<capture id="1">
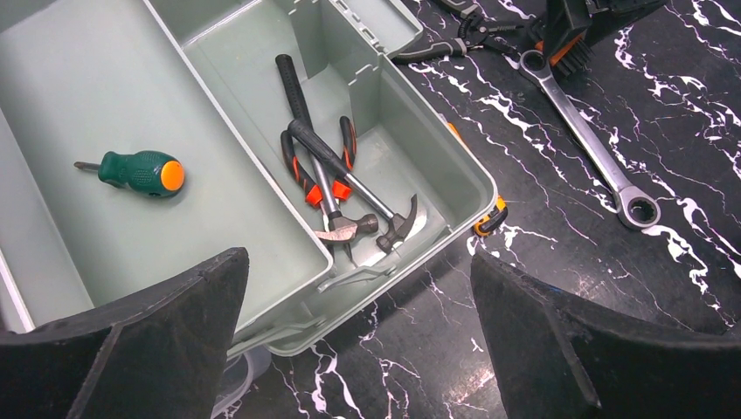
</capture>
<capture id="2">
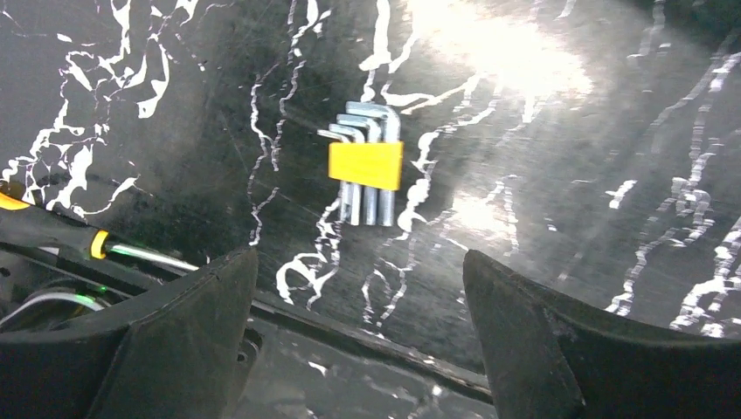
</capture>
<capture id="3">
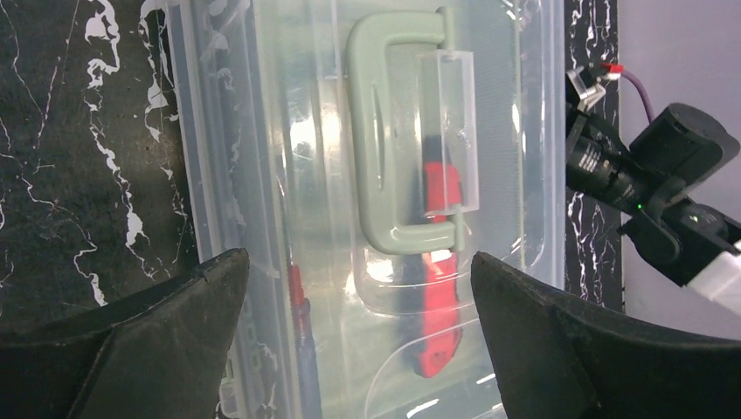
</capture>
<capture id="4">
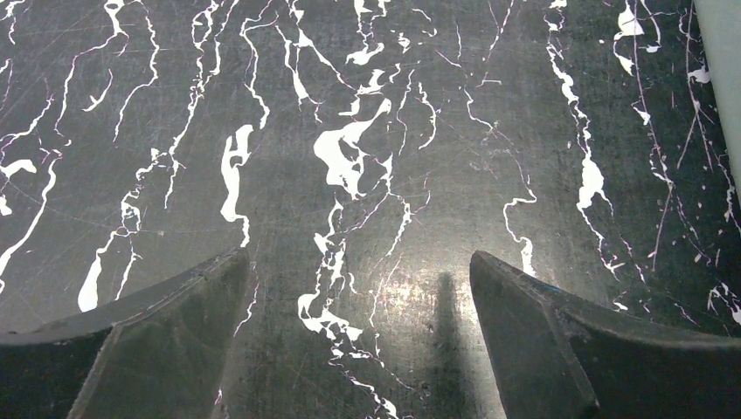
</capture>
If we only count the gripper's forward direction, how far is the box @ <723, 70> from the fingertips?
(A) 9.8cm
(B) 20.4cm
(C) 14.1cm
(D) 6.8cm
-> A
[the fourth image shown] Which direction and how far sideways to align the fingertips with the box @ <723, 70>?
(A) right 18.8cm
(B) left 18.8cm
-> A
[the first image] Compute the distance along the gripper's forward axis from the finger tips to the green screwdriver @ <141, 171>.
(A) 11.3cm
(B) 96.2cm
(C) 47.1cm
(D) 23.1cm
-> A
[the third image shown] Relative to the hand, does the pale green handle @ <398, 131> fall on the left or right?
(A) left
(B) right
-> B
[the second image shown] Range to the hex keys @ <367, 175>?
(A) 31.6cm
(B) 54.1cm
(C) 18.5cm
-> C
